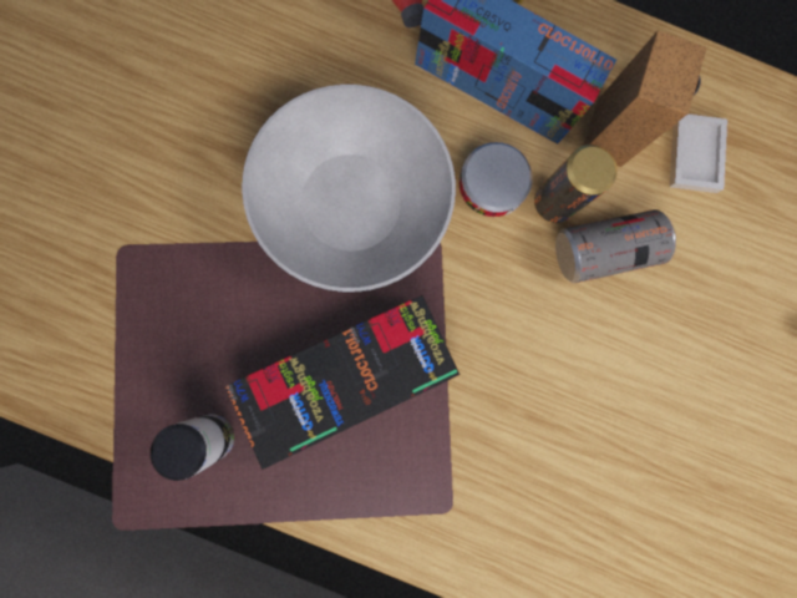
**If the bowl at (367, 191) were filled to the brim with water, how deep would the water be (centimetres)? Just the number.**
6.7

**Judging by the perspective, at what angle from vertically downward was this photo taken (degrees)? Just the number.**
7

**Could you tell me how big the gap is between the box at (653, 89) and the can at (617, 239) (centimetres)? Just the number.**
6.6

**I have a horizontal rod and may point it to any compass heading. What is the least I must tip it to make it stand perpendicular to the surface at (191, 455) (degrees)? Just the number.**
90

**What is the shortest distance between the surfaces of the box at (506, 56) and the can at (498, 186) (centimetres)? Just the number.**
4.4

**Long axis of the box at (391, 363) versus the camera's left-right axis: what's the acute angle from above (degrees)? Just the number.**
25

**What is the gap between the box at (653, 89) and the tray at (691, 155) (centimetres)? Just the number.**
4.8

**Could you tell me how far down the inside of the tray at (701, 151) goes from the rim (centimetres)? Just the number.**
0.9

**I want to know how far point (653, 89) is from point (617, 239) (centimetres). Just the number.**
16.5

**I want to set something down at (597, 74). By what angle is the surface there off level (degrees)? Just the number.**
0

